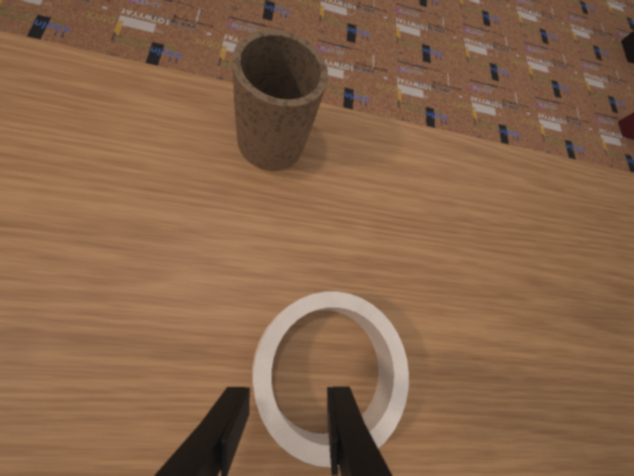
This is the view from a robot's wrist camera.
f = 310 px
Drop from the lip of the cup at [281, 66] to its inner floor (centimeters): 7.3
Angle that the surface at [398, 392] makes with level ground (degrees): 1
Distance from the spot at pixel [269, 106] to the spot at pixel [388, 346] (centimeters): 16.1
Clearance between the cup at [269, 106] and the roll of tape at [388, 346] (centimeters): 10.0
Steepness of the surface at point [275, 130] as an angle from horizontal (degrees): 89
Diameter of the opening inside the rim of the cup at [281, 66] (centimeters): 4.7
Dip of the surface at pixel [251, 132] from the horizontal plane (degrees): 89
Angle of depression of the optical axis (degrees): 68
